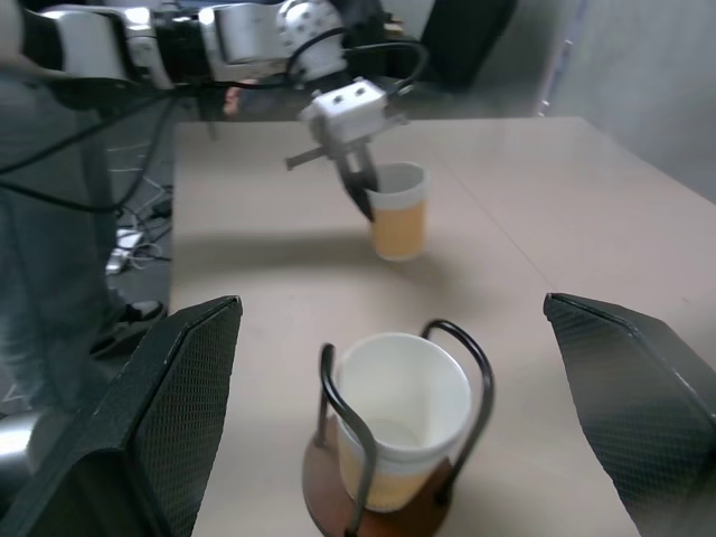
Q1. How far is it from the paper cup at x=399, y=212 over to pixel x=425, y=244, in m?
A1. 0.074 m

Q2. At what distance from the camera does the paper cup at x=399, y=212 appear, in m?
A2. 0.442 m

Q3. Which is farther away in this picture, pixel x=377, y=242 or pixel x=153, y=346?
A3. pixel x=377, y=242

Q4. camera to pixel x=323, y=149 distance pls
Use m.
A4. 0.386 m

Q5. How much more remote from the camera is pixel x=425, y=244 than pixel x=270, y=319, in m?
A5. 0.103 m

